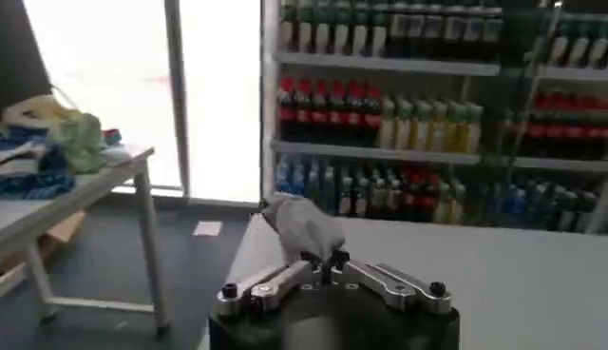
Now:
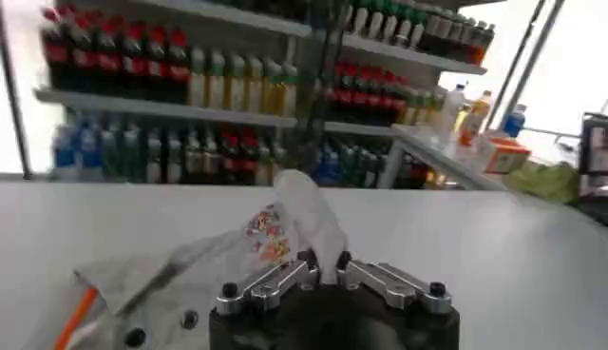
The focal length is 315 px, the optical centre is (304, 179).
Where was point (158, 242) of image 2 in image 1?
[442, 270]
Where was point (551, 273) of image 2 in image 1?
out of view
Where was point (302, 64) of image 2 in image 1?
[489, 101]
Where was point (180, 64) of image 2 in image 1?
[374, 112]
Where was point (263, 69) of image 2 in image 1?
[447, 110]
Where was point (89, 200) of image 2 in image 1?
[374, 232]
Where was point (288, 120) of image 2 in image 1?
[471, 157]
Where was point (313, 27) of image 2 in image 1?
[503, 65]
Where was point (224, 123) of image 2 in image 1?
[402, 161]
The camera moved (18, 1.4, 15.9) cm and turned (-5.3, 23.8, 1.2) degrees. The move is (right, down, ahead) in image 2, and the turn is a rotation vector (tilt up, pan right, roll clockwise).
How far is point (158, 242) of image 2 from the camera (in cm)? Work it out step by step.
Same point in image 1: (442, 270)
Lens distortion: small
With the camera's turn undone = (442, 270) rotated by (5.3, -23.8, -1.2) degrees = (303, 231)
Disparity in x = 303 - 158 = 145 px
Pixels from centre = 303 - 304 = -1 px
Depth = (focal length * move right - pixels from centre * move ahead) / disparity = (315 * 18 - (-1) * 15.9) / 145 = (5670 - (-15.9)) / 145 = 5685.9 / 145 = 39.2 cm
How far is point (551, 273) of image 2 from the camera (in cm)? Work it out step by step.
Same point in image 1: out of view, so can't triangulate
Depth ~ 51.0 cm
